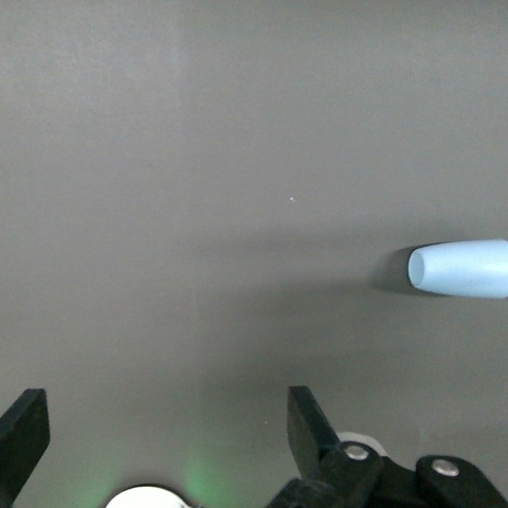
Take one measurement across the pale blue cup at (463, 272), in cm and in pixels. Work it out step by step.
True size ≈ 6.9 cm
Opposite edges: (463, 241), (463, 295)
Size in the image = 295 − 241 = 54 px
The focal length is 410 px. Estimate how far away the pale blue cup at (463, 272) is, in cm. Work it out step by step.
Distance = focal length × true size / size in the image = 410 × 6.9 / 54 = 52.4 cm
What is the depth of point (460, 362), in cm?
61.1
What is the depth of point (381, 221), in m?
0.549
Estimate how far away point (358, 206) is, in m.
0.542
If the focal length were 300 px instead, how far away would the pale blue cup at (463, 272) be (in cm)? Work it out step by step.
Distance = focal length × true size / size in the image = 300 × 6.9 / 54 = 38.3 cm
